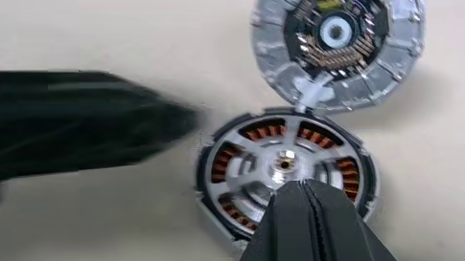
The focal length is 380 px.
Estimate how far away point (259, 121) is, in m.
0.195
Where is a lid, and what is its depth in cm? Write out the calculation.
Pixel: (337, 16)
Edges: (253, 47), (424, 7)
Size in the image = sqrt((424 - 253)**2 + (47 - 7)**2) = 176 px
Actual size ~ 8.8 cm
Distance = focal length * actual size / size in the image = 380 * 8.8 / 176 = 19.0 cm
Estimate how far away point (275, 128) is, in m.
0.196
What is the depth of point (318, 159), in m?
0.185
